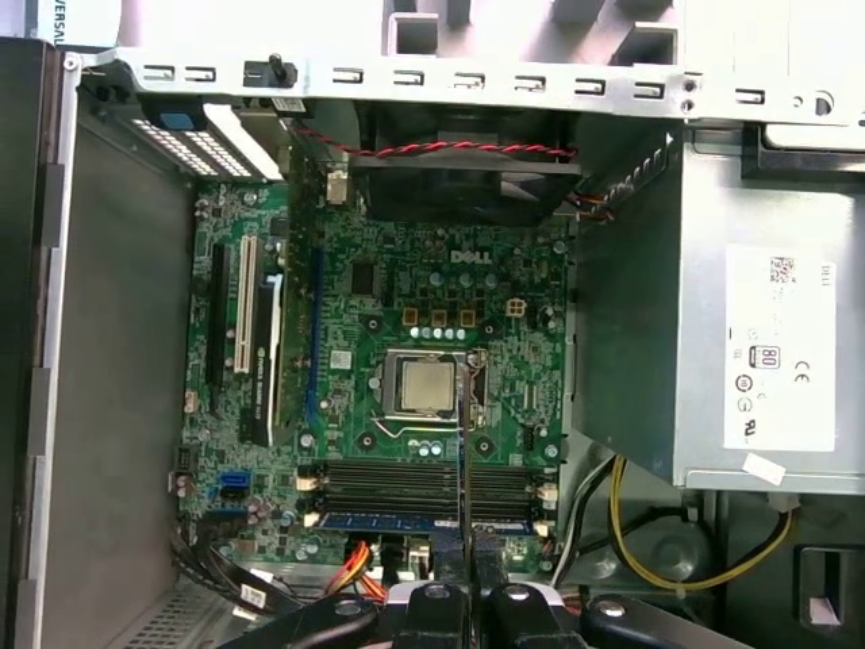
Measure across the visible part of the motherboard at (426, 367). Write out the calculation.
Physical size ≈ 24.1 cm
Edges: (189, 353), (562, 376)
Size in the image = √((562 − 189)² + (376 − 353)²) = 374 px
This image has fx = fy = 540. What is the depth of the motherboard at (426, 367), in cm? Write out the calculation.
Distance from the camera = focal length × physical size / size in the image = 540 × 24.1 / 374 = 34.8 cm
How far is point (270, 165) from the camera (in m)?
0.319
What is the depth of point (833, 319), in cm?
20.6
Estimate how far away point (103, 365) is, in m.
0.264
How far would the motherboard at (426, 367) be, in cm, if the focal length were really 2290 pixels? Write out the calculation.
Distance from the camera = focal length × physical size / size in the image = 2290 × 24.1 / 374 = 147.6 cm
